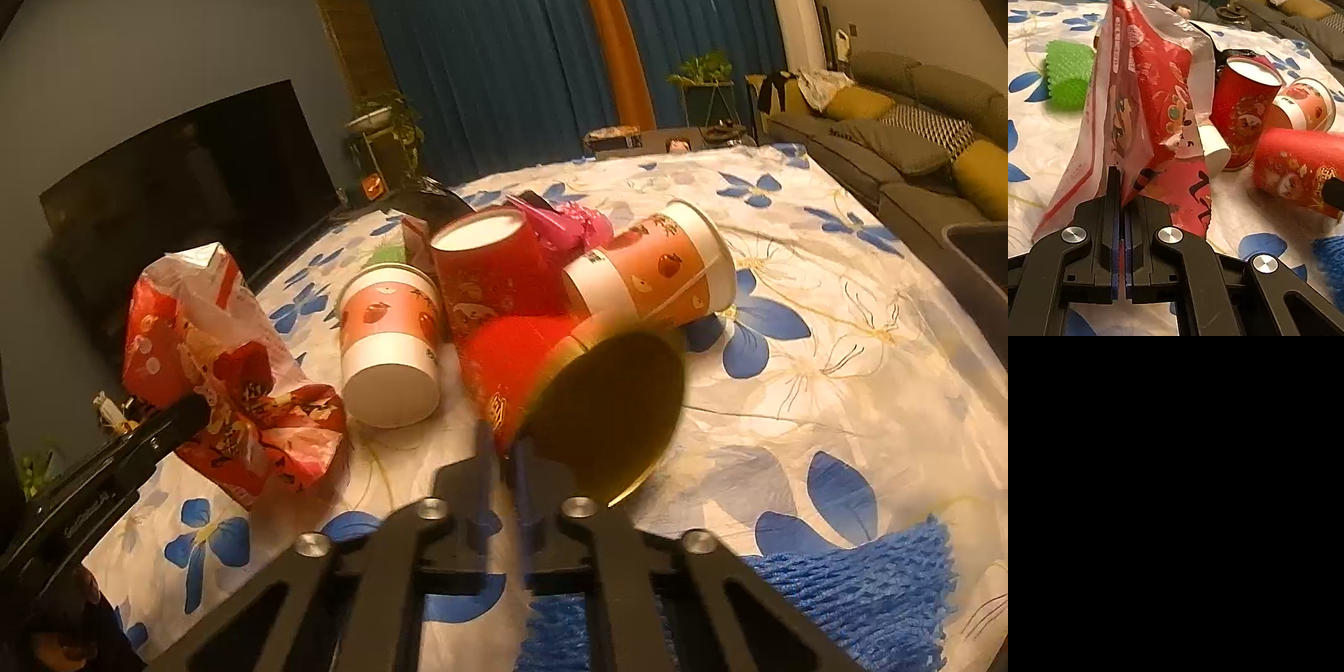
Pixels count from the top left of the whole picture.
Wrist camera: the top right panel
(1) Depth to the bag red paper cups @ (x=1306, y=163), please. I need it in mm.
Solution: 211 millimetres.
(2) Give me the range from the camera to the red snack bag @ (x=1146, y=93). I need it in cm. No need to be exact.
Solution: 9 centimetres.
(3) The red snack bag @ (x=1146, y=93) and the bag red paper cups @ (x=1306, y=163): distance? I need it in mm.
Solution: 160 millimetres.
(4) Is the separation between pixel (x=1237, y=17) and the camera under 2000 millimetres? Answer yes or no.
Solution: Yes.
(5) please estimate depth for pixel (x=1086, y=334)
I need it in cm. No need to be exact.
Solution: 14 centimetres.
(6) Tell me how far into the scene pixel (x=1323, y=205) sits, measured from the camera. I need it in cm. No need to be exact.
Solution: 21 centimetres.
